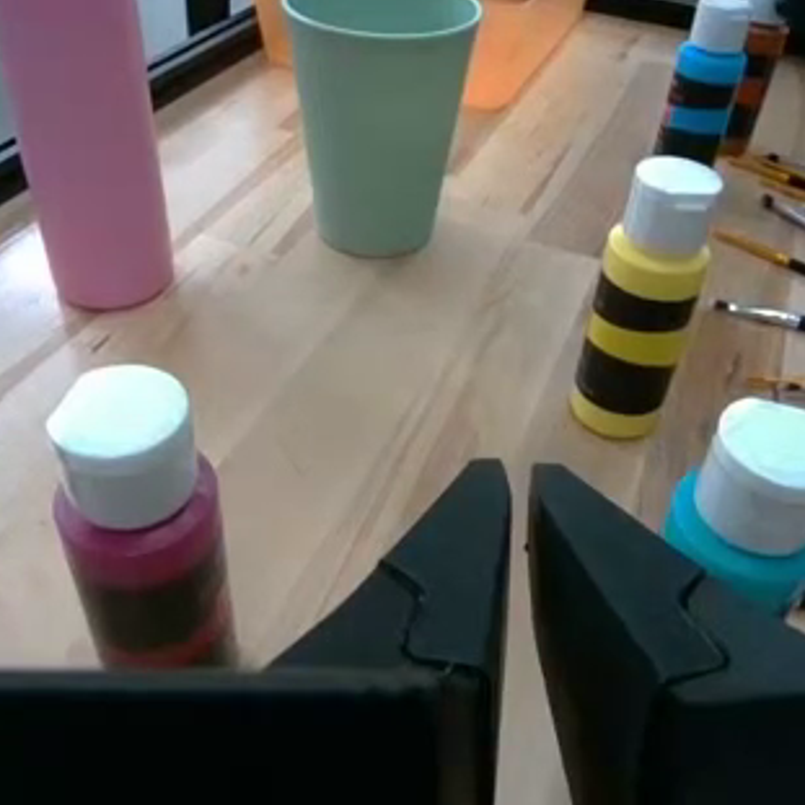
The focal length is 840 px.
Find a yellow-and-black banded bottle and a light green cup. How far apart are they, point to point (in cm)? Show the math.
Yellow-and-black banded bottle: pixel (653, 273), depth ≈ 26.9 cm
Light green cup: pixel (394, 112), depth ≈ 34.3 cm
Gap across the image ≈ 11.5 cm
Depth gap = 34.3 − 26.9 = 7.4 cm
Total distance = √(gap across the image² + depth gap²) = √(11.5² + 7.4²) = 13.7 cm
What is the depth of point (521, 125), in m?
0.527
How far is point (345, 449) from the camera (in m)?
0.292
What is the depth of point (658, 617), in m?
0.066
